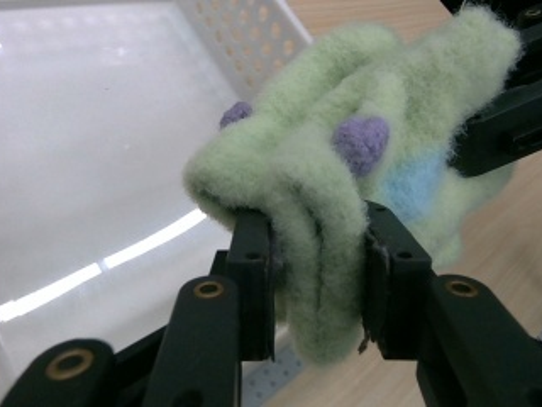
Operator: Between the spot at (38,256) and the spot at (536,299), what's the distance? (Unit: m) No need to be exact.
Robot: I'd say 0.38m.
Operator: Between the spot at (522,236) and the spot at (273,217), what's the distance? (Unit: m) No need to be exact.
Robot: I'd say 0.36m.
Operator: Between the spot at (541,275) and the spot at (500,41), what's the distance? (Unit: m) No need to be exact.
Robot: I'd say 0.32m.
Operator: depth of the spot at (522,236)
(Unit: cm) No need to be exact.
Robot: 35cm or so.
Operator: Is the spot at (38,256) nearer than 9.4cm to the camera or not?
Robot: nope
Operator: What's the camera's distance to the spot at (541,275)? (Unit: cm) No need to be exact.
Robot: Somewhere near 33cm.
